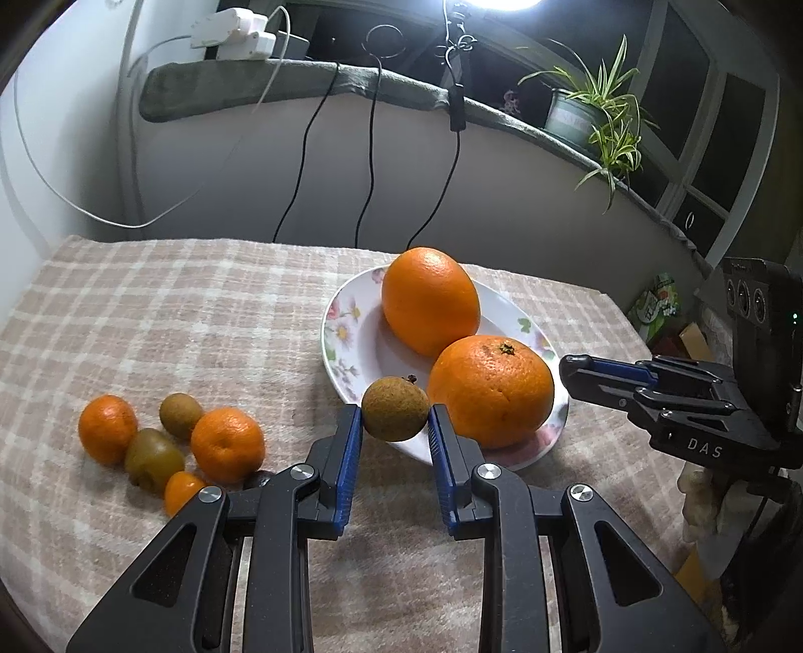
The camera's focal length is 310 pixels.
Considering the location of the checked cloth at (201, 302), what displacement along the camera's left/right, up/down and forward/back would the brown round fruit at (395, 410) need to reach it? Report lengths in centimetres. left: 15.2 centimetres, up: 5.4 centimetres, forward: 9.3 centimetres
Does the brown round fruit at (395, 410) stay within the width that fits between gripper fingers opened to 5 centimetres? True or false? true
